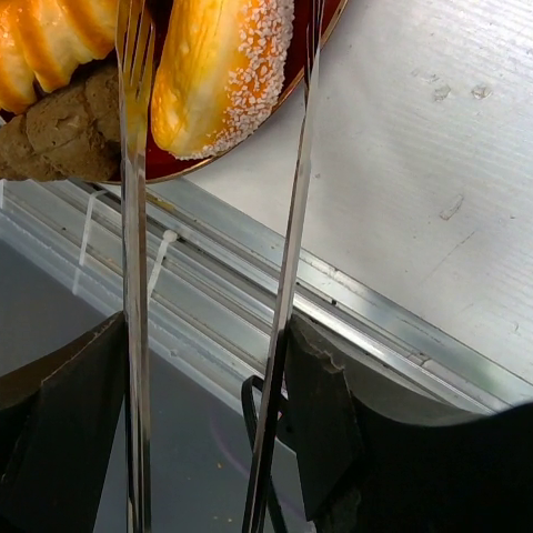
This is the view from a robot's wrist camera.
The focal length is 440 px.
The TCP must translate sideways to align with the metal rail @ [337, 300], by 7 cm right.
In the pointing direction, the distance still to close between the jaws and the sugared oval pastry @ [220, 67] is 9 cm.
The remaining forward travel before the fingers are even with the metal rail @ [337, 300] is 7 cm.
